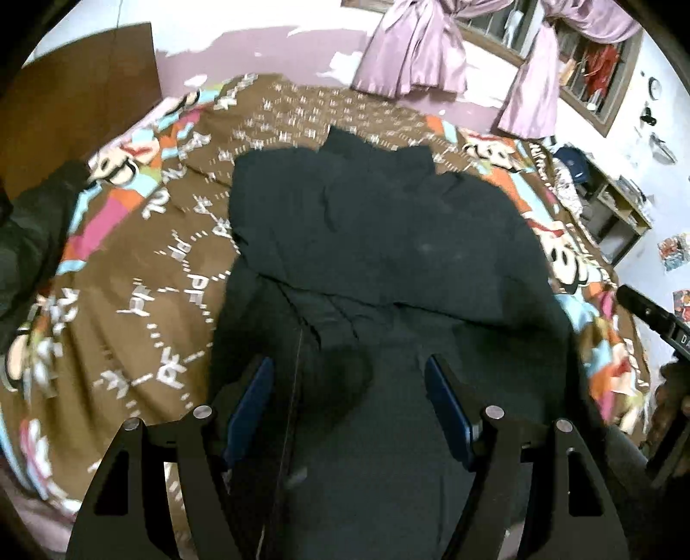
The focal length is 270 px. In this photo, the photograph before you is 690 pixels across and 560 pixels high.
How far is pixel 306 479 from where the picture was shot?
15.8cm

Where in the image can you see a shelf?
(611,206)

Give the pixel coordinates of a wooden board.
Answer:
(78, 94)

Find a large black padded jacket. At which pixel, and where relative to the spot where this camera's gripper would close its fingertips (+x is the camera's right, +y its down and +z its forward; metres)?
(388, 223), offset (0.056, -0.125, 0.214)

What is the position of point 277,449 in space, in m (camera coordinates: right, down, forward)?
(-0.051, 0.117, 0.164)

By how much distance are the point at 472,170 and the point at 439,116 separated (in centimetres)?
76.0

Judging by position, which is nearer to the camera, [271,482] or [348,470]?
[271,482]

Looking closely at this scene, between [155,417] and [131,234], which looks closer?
[155,417]

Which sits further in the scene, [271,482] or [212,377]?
[212,377]

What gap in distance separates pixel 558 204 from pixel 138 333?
52.51 inches

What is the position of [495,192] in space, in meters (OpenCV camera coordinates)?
(0.301, -0.197, 0.449)

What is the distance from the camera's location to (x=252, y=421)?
8.1 centimetres

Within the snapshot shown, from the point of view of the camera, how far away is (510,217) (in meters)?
0.399

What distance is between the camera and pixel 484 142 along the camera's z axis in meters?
0.924

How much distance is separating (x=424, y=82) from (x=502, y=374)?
1150 millimetres

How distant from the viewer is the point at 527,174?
0.862m

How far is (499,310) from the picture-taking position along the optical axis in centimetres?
28.5

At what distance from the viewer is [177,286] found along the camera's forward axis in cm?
24.5

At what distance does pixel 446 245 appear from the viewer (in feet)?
1.078

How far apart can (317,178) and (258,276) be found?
0.633 feet
